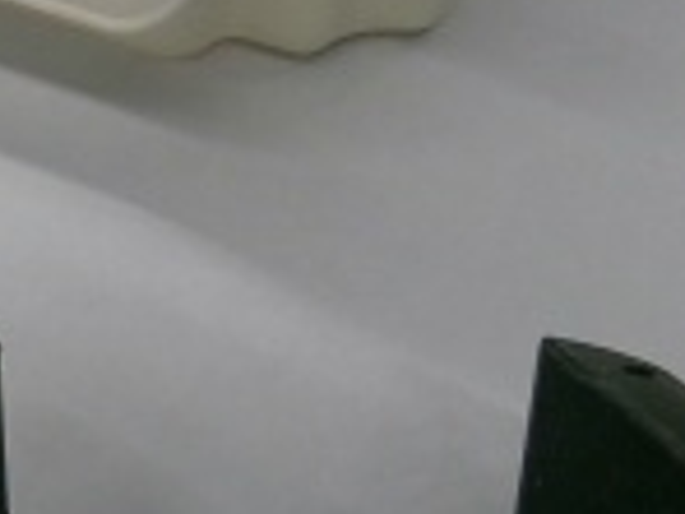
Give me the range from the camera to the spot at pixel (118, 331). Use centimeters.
Somewhere near 13.0 centimeters.
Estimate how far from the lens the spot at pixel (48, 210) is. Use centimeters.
14.2 centimeters, roughly.
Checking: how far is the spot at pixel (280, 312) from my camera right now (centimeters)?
Somewhere near 13.6 centimeters.
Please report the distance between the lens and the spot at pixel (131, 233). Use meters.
It's roughly 0.141 meters from the lens.
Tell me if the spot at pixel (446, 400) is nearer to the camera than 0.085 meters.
No.
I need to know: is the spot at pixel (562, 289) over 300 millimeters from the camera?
No.
